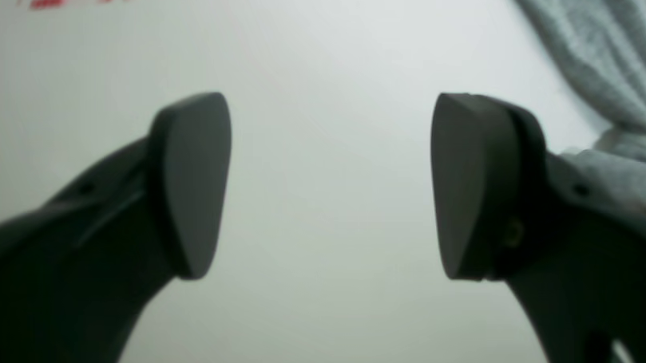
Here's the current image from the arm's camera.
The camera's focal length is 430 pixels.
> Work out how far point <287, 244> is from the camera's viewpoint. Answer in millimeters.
270 millimeters
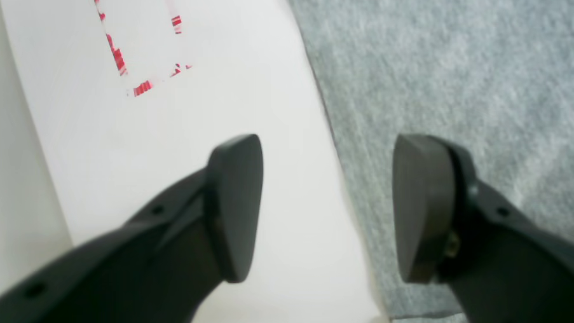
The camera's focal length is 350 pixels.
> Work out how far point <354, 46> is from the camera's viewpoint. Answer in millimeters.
224 millimeters
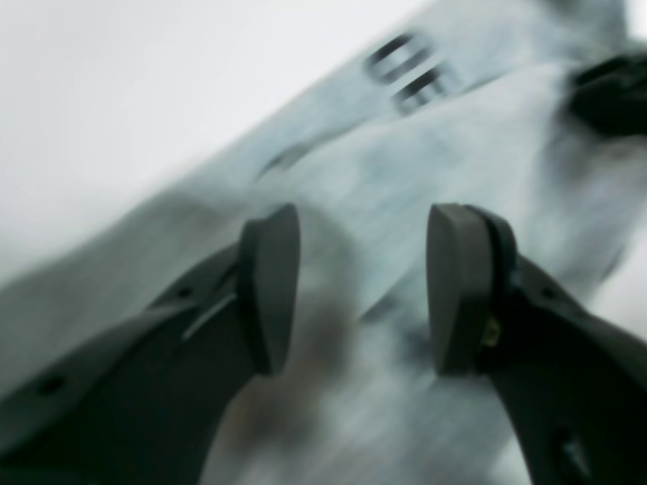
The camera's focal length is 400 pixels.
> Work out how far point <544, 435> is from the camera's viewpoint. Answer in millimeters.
73 millimeters
